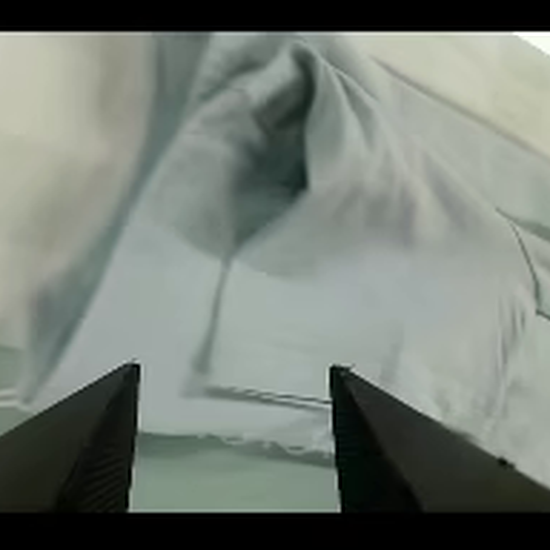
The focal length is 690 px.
camera depth of the spot at 356,276: 34 centimeters.
true distance the spot at 485,353 to the spot at 207,136: 19 centimeters.
depth to the spot at 485,353: 38 centimeters.
range to the spot at 207,136: 30 centimeters.
